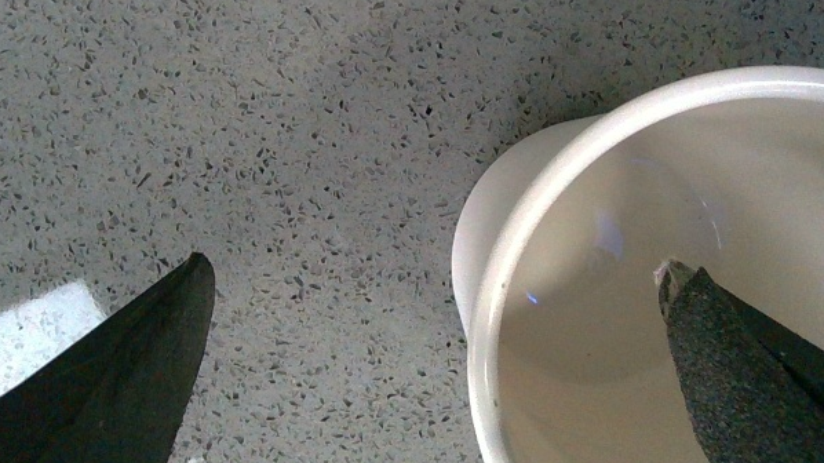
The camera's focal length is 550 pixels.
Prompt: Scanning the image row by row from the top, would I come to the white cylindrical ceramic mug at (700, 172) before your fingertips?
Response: Yes.

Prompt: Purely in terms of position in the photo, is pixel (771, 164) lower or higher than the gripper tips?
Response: In the photo, pixel (771, 164) appears higher than the gripper tips.

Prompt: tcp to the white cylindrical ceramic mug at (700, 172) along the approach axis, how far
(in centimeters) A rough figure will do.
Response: The white cylindrical ceramic mug at (700, 172): 6 cm.

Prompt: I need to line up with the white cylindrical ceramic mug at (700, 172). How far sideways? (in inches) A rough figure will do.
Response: Looks like 3 in to the right.

